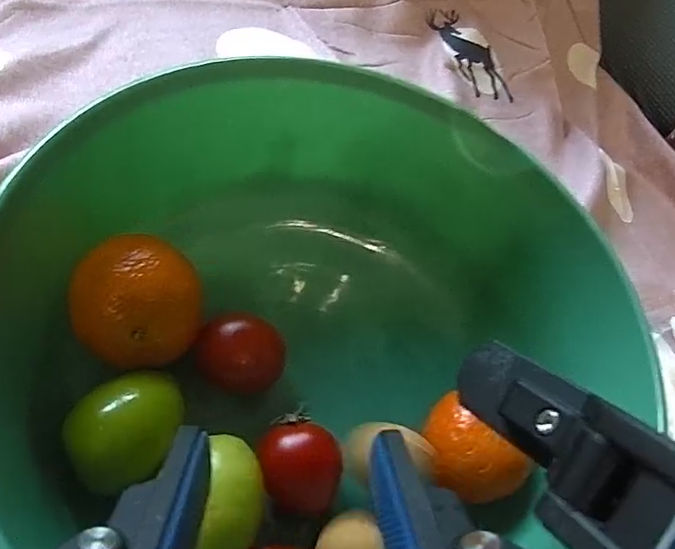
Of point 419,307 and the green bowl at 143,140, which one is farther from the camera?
point 419,307
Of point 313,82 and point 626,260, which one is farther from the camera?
point 626,260
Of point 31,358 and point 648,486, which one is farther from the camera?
point 31,358
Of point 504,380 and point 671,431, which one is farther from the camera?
point 671,431
